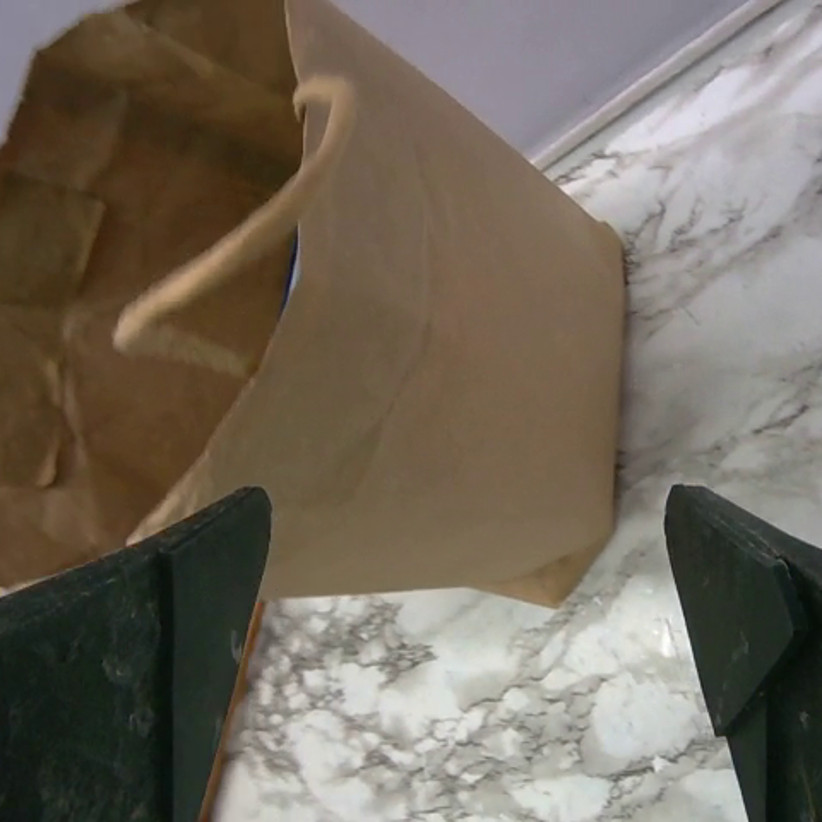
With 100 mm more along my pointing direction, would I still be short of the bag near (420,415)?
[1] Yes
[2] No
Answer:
[2] No
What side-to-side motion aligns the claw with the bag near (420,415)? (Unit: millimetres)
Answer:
Left by 18 mm
